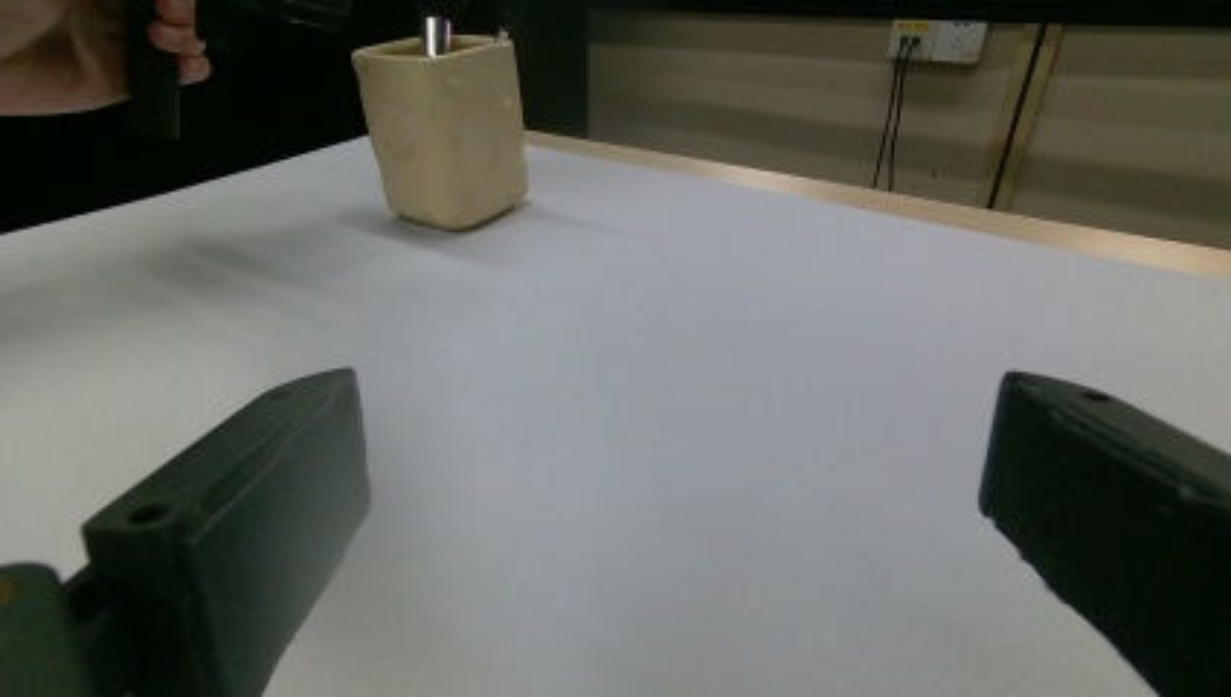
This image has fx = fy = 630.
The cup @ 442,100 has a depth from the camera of 36.9 centimetres.
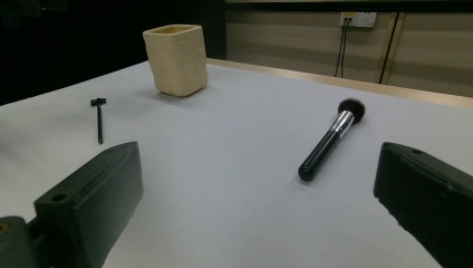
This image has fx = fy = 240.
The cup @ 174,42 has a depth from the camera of 37.7 centimetres.
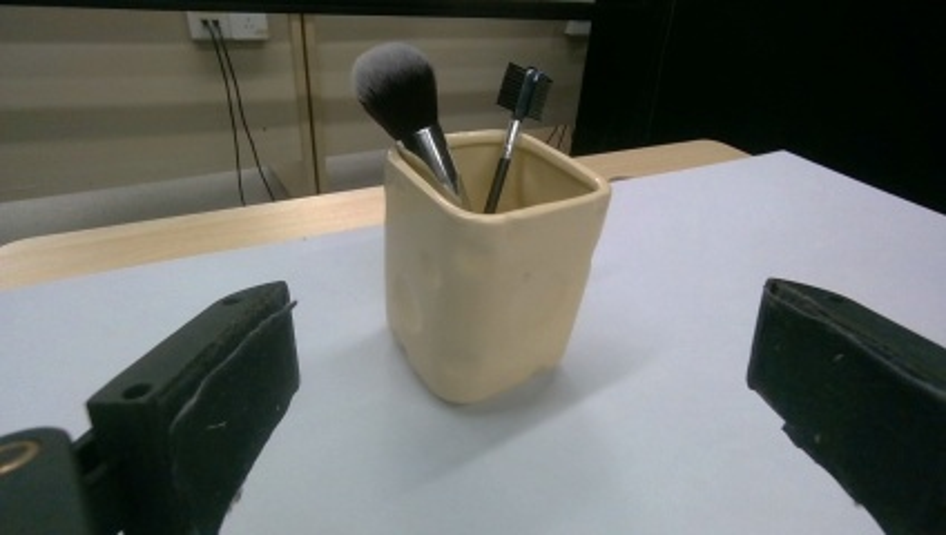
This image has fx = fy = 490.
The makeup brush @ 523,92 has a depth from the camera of 24.1 centimetres.
